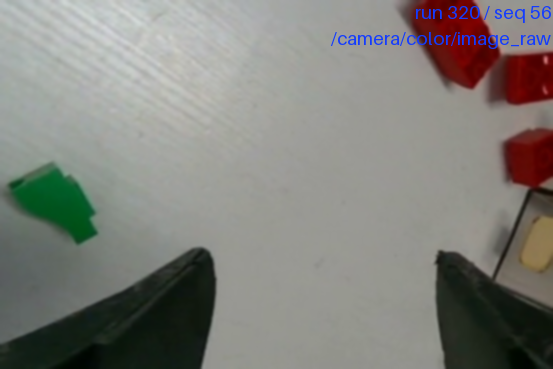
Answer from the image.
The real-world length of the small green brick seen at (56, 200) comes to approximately 34 millimeters.
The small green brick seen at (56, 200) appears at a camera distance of 220 millimeters.
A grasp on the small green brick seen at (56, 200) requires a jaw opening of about 20 millimeters.
